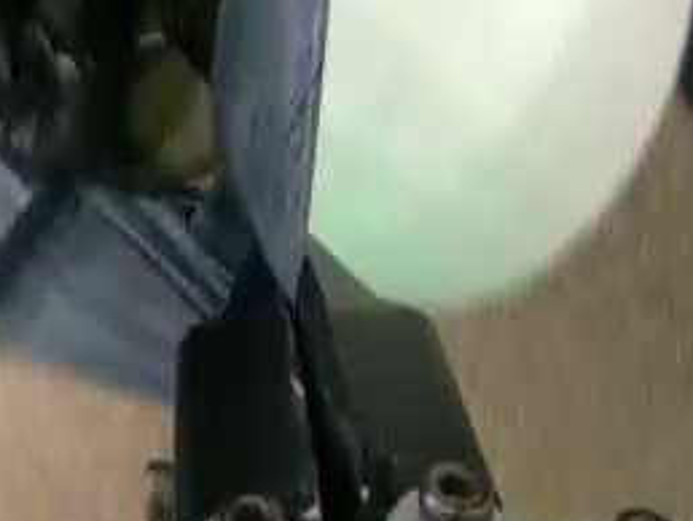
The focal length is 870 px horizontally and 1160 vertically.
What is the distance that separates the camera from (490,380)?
0.474m

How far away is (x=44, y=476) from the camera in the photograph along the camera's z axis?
531 mm

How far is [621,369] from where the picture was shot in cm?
45.7

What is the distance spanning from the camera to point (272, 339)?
0.394ft
